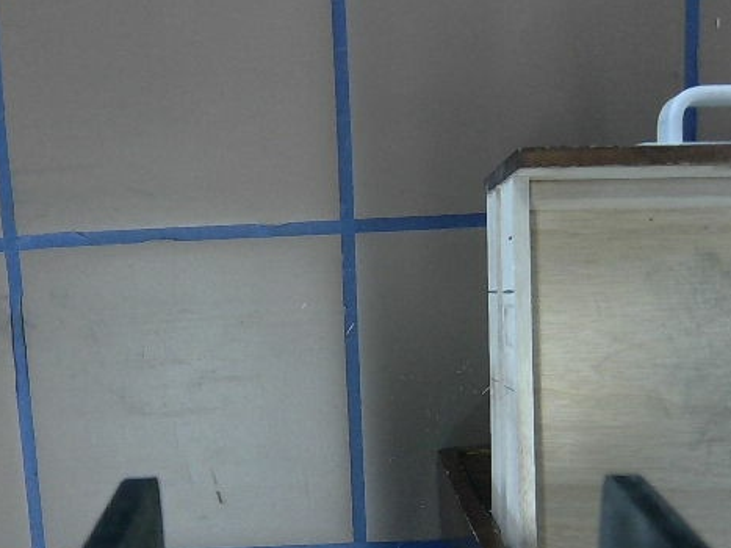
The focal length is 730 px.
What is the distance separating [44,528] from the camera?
52.4cm

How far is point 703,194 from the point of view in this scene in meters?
0.385

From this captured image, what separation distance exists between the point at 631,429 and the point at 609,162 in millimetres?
155

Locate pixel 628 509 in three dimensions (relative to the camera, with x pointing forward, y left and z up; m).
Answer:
(0.129, -0.046, -0.041)

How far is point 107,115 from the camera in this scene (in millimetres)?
509

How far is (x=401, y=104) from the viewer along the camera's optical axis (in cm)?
51.7

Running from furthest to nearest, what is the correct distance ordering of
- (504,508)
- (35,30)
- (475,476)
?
(35,30) > (475,476) > (504,508)

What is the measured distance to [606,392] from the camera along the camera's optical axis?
1.337 ft

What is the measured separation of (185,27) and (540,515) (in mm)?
390

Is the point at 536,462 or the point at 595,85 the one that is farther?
the point at 595,85

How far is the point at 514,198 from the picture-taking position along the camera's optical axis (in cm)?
36.2

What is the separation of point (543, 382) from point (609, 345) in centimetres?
4.2

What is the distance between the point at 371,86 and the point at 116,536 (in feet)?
1.434

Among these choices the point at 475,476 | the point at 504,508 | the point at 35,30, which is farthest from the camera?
the point at 35,30

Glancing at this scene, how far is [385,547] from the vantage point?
534mm

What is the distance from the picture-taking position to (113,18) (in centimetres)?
50.5

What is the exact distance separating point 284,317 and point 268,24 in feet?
0.668

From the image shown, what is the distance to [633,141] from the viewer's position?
524 mm

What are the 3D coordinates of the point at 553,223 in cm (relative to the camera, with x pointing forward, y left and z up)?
(41.2, -10.3, 2.8)

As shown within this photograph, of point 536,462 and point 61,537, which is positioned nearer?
point 536,462

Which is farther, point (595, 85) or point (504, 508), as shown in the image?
point (595, 85)

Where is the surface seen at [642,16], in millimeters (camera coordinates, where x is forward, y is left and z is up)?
(519, -189, 176)

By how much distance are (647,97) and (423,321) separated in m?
0.219
